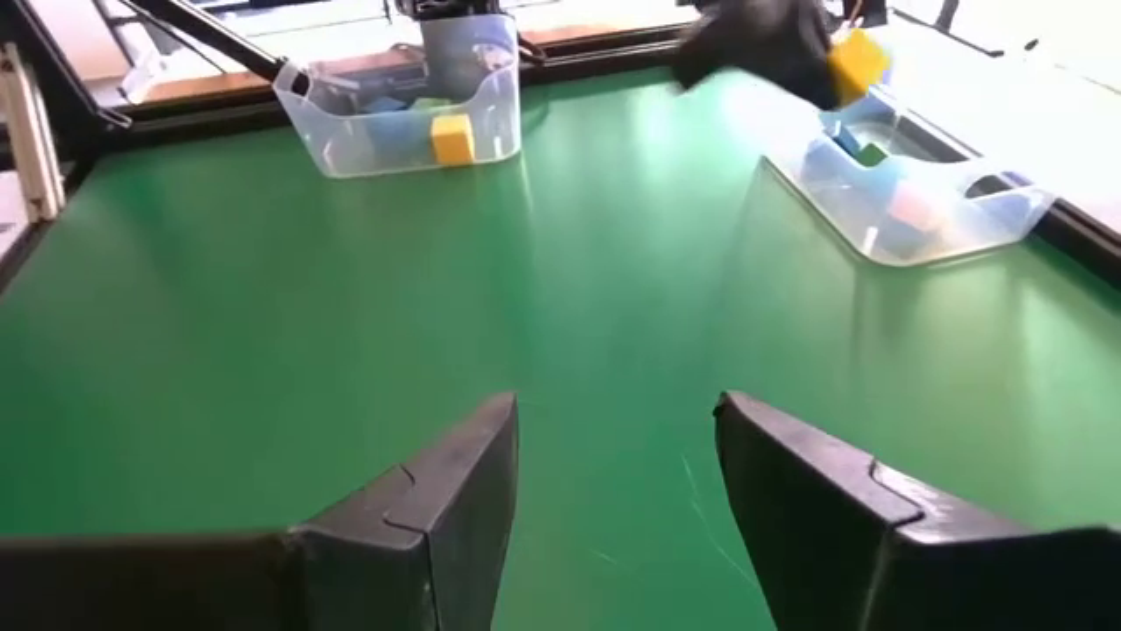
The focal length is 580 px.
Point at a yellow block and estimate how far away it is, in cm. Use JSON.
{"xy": [452, 139], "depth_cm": 49.6}
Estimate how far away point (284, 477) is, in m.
0.29
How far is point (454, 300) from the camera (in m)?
0.39
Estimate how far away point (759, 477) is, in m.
0.09
